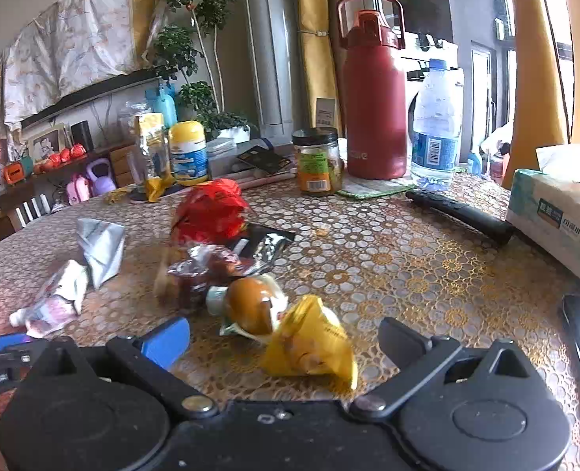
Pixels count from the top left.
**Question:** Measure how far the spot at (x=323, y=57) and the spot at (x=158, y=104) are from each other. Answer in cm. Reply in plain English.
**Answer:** The spot at (x=158, y=104) lies at a distance from the spot at (x=323, y=57) of about 91.5 cm.

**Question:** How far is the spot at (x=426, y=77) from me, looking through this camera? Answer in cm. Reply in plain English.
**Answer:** From the viewpoint of this photo, the spot at (x=426, y=77) is 32.4 cm away.

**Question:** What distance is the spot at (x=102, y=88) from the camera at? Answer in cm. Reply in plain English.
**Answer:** The distance between the lens and the spot at (x=102, y=88) is 133.7 cm.

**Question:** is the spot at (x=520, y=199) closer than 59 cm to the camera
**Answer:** yes

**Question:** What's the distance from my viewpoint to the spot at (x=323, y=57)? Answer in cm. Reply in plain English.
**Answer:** Along the camera's viewing axis, the spot at (x=323, y=57) is 131.9 cm out.

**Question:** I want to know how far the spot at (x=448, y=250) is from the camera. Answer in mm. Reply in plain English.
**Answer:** The estimated depth of the spot at (x=448, y=250) from the camera is 253 mm.

